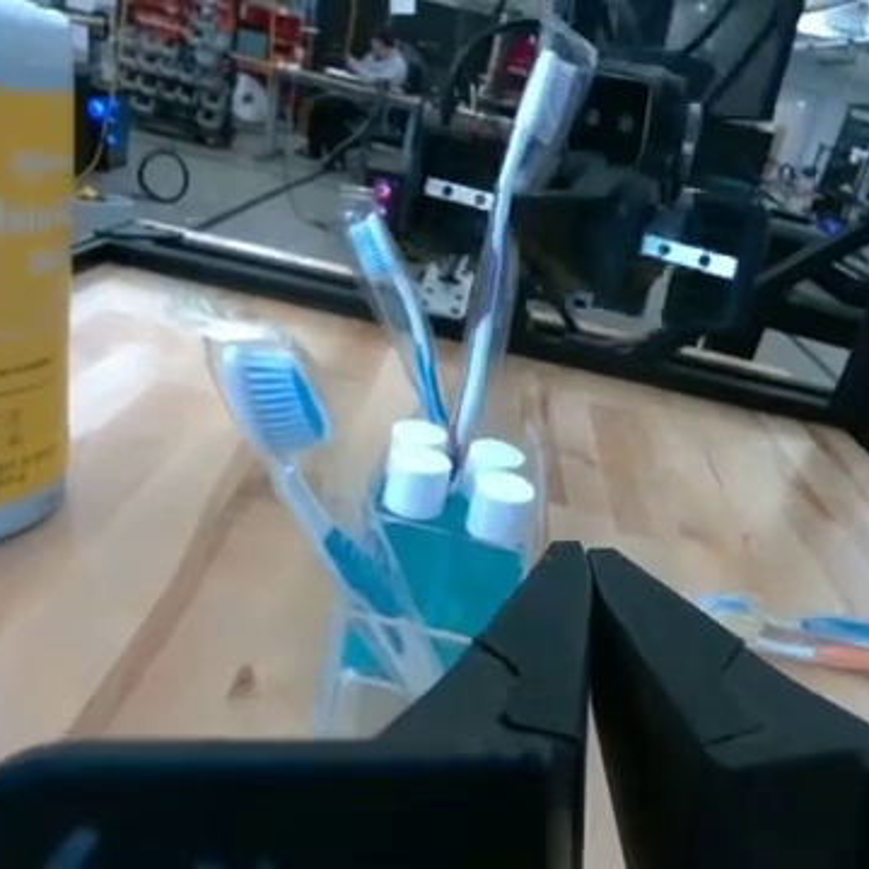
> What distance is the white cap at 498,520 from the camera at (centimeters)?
28.9 cm
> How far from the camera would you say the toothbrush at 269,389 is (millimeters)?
171 mm
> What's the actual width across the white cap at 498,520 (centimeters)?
2.4 cm
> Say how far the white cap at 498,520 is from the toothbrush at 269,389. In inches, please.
5.3 in
